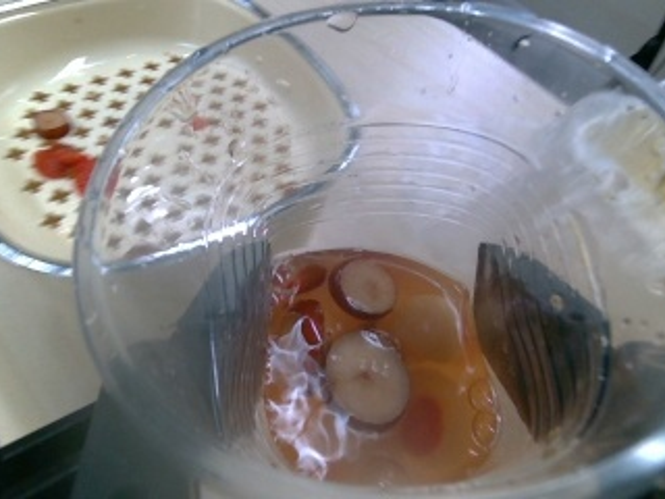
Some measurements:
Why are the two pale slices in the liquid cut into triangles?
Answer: The two pale slices are not triangles; they are round.
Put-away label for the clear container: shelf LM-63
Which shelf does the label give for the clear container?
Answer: Shelf LM-63
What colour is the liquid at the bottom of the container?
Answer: The liquid is orange-brown.
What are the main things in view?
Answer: A clear container, liquid, food pieces, a patterned dish and gripper fingers
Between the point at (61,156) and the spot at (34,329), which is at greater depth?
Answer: The spot at (34,329) sits farther back.
